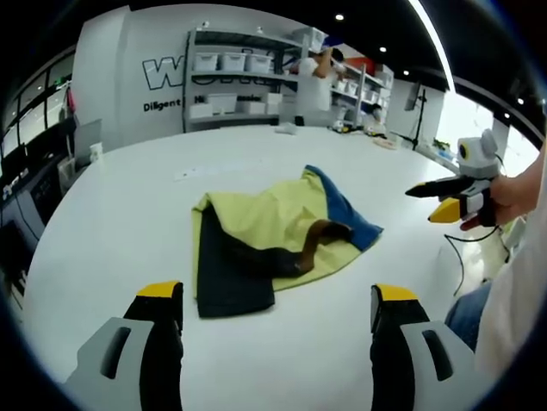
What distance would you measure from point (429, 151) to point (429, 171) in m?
2.104

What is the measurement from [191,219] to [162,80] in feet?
8.311

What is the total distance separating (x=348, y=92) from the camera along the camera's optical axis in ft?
9.167

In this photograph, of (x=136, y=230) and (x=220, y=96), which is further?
(x=220, y=96)

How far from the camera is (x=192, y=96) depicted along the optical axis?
6.627 feet

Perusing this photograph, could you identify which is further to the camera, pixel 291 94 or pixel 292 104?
pixel 291 94

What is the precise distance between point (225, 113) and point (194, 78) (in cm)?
73.9

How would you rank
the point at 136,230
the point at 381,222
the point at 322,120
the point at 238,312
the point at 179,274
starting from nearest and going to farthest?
the point at 238,312
the point at 179,274
the point at 136,230
the point at 381,222
the point at 322,120

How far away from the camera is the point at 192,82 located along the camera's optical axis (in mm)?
1904

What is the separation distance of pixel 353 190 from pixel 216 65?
2230 mm

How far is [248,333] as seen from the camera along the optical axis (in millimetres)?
153

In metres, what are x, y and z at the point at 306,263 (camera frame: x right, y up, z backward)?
(0.043, -0.077, -0.233)

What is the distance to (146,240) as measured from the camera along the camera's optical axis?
0.783 feet

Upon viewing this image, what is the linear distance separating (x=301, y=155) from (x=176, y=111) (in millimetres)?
2272

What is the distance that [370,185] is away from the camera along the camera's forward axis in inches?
18.91

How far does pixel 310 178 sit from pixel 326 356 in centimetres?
34.1

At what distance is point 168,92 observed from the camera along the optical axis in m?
1.805

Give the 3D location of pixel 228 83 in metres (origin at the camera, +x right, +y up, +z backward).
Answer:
(-0.666, 1.788, -2.190)

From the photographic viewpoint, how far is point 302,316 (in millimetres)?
173

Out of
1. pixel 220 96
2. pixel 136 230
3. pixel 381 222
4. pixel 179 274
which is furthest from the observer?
pixel 220 96

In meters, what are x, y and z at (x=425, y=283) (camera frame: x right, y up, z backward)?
(0.243, -0.127, -0.198)

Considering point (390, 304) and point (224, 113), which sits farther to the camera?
point (224, 113)

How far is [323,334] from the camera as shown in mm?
154
